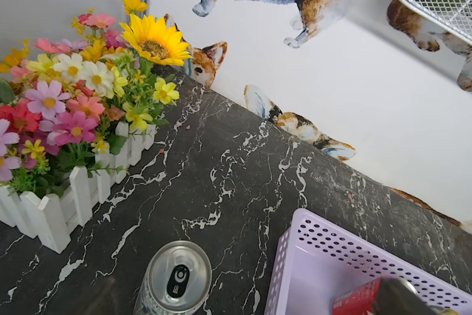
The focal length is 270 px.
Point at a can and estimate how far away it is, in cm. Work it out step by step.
Position in the image: (172, 293)
Edge pixels: (141, 282), (203, 302)
Apparent size = sqrt((203 - 141)^2 + (302 - 282)^2) = 65 px
True size: about 5.2 cm
Depth = focal length * true size / apparent size = 270 * 5.2 / 65 = 21.6 cm
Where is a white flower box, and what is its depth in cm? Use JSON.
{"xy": [60, 209], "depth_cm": 28.1}
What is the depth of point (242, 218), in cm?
44.8
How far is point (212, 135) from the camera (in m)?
0.536
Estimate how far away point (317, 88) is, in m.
0.569
